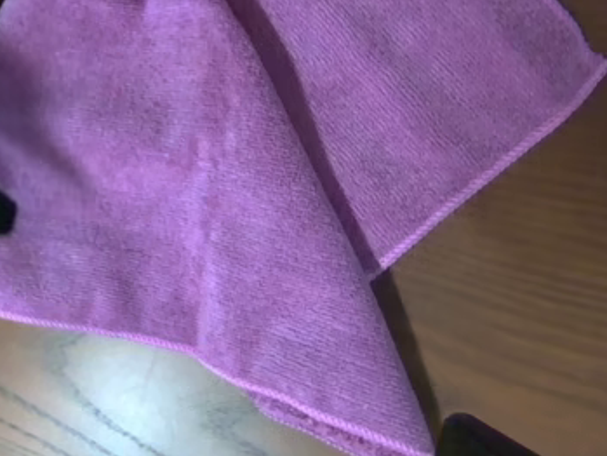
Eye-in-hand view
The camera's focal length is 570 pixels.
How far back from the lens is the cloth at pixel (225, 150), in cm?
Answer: roughly 24.5cm
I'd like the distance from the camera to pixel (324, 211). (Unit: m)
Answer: roughly 0.241m
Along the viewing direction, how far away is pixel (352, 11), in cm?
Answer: roughly 26.0cm
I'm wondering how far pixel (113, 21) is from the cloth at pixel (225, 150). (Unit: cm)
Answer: roughly 8.6cm
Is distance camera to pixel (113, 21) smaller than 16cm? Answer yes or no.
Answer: no
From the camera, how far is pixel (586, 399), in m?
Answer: roughly 0.248m
